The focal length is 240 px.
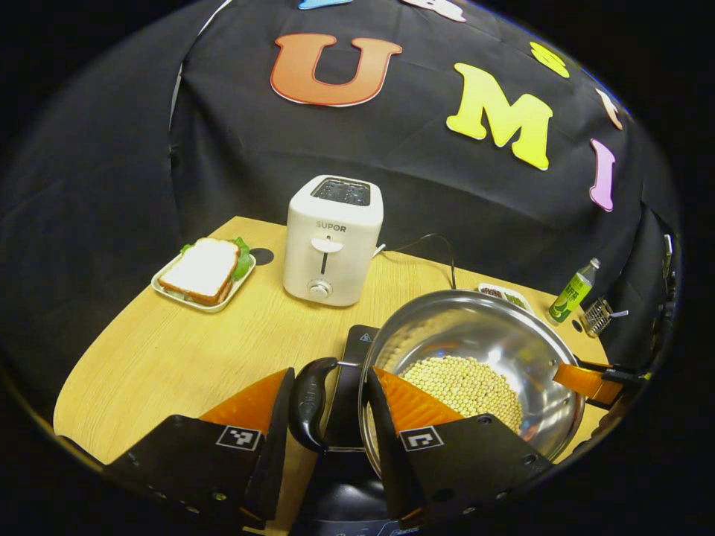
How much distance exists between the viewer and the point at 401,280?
0.448m

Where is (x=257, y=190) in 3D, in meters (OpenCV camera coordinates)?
(-0.250, -0.227, 0.536)

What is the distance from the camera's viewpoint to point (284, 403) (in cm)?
9.7

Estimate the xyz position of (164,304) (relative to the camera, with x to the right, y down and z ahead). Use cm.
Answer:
(-27.1, 5.9, 25.3)

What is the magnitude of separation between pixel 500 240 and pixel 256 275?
2.140ft

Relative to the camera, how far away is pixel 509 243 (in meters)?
0.620

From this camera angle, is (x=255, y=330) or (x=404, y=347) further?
(x=255, y=330)

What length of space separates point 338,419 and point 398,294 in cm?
27.2

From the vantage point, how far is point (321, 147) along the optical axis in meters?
0.483

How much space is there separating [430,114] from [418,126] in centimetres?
5.5

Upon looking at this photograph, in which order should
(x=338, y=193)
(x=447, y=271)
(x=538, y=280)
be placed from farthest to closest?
(x=538, y=280)
(x=447, y=271)
(x=338, y=193)

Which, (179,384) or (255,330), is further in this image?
(255,330)

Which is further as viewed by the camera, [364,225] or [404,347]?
[364,225]

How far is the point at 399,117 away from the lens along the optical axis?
44.6 centimetres

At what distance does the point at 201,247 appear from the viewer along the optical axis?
31.4cm

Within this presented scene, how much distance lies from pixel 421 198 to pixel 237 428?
0.597 m

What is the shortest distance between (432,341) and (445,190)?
46.0 centimetres

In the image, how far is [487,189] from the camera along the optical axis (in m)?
0.536

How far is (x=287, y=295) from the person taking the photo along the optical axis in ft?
1.119

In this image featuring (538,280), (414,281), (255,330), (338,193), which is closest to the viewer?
(255,330)

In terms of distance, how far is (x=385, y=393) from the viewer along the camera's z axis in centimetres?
10.8

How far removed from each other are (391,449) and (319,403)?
0.197 ft

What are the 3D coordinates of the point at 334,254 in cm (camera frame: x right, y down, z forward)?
(-2.9, -1.8, 29.2)
